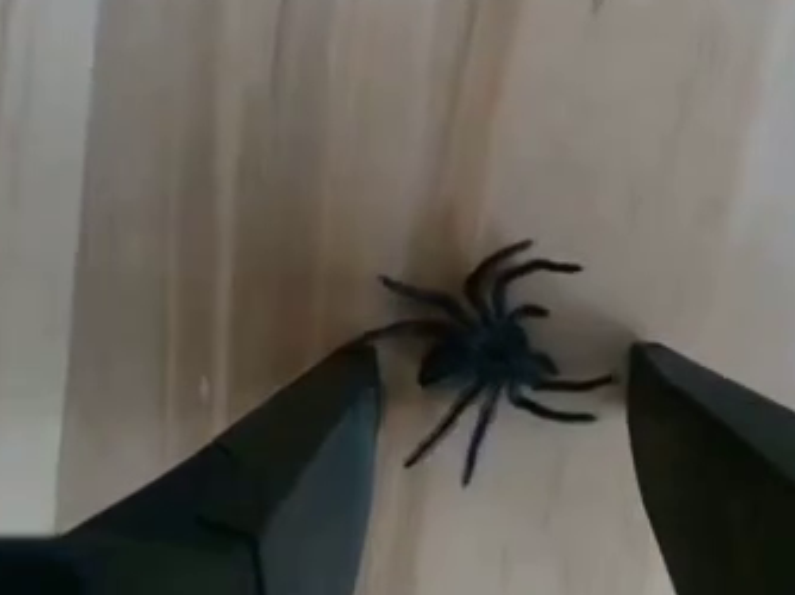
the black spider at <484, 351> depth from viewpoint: 11 centimeters
